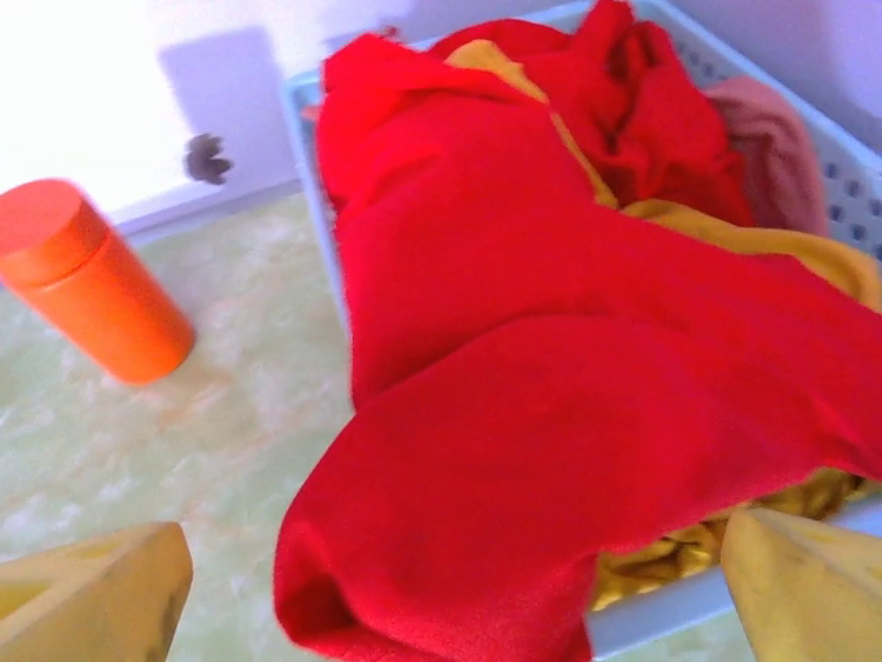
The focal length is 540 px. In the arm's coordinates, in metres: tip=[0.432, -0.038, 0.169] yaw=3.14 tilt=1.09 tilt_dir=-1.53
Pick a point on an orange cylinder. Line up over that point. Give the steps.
Orange cylinder: pixel (65, 261)
Going straight down, the gripper lands at: (495, 656)
Error right in the image ≈ -0.176 m
Error up in the image ≈ 0.144 m
Image right, in the arm's axes = (cos(yaw), sin(yaw)) = (cos(3.14), sin(3.14)) = (-1.000, 0.002)
Image up, in the arm's axes = (-sin(yaw), cos(yaw)) = (-0.002, -1.000)
Move = error right · image right + error up · image up = -0.176 · (-1.000, 0.002) + 0.144 · (-0.002, -1.000) = (0.176, -0.144) m
Goal = tip + move = (0.432, -0.038) + (0.176, -0.144) = (0.608, -0.182) m
Length of the move = √(0.176² + (-0.144)²) = 0.227 m
Already lined up (within 0.02 m)? 0.227 ≥ 0.02, so no
